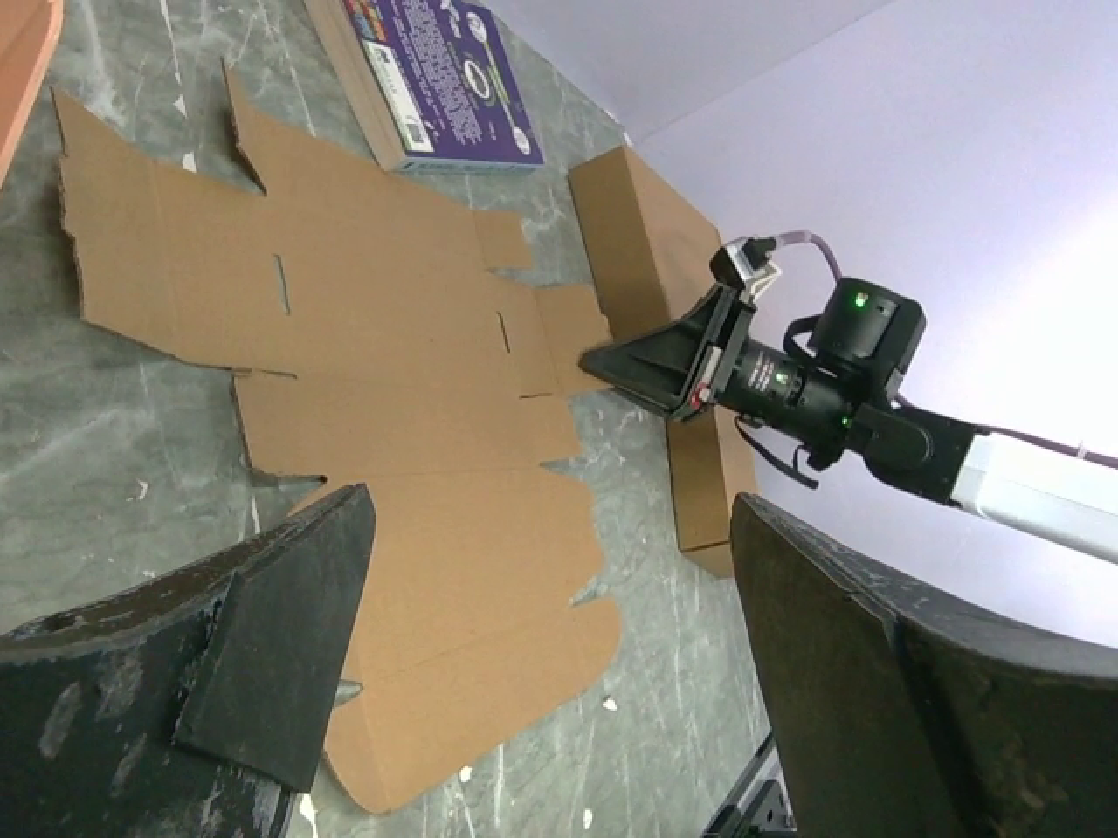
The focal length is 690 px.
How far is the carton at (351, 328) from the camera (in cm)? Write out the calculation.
Actual size: about 35.3 cm
Endpoints: (232, 112), (558, 702)
Size in pixels = sqrt((558 - 232)^2 + (702 - 112)^2) = 674 px
Depth = focal length * actual size / size in pixels = 690 * 35.3 / 674 = 36.1 cm
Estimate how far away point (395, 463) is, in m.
0.34
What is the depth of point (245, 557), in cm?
10.1
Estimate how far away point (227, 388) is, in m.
0.28
